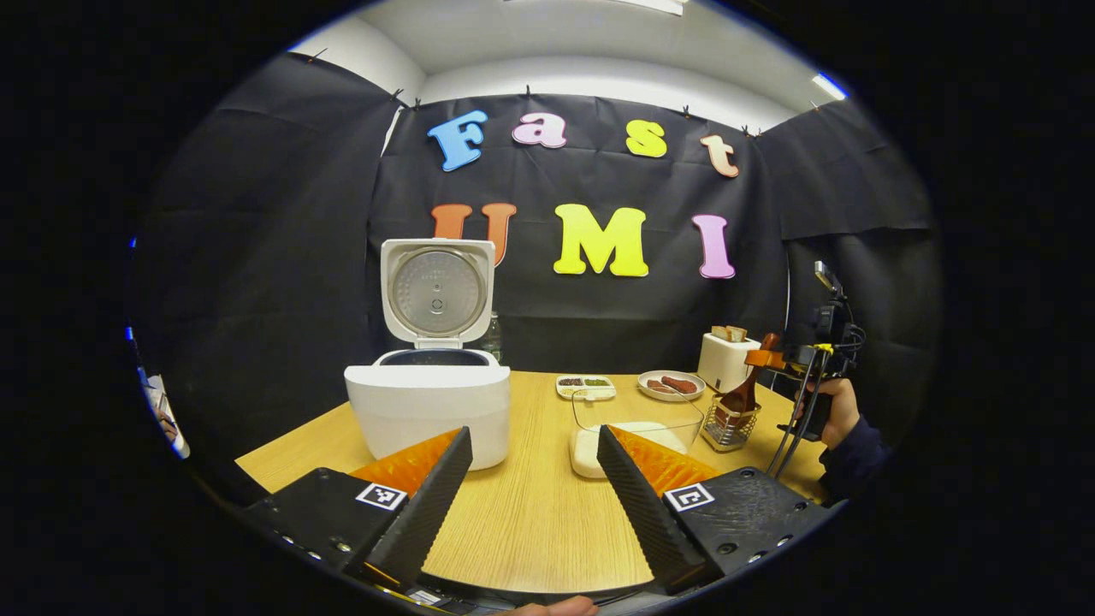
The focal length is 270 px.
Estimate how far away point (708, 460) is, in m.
0.335
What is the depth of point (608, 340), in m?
0.941
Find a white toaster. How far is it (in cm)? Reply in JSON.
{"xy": [725, 358], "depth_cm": 60.7}
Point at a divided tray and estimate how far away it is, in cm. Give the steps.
Location: (584, 386)
Edge pixels: (555, 387), (615, 389)
Size in pixels = √((615 − 555)² + (389 − 387)²) = 60 px
Physical size ≈ 16.0 cm
Depth = focal length × physical size ÷ size in pixels = 270 × 16.0 ÷ 60 = 72.0 cm
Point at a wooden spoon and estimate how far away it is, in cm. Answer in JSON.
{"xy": [747, 389], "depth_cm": 35.9}
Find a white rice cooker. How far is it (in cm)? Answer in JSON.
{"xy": [428, 411], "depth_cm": 28.6}
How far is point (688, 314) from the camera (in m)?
0.927
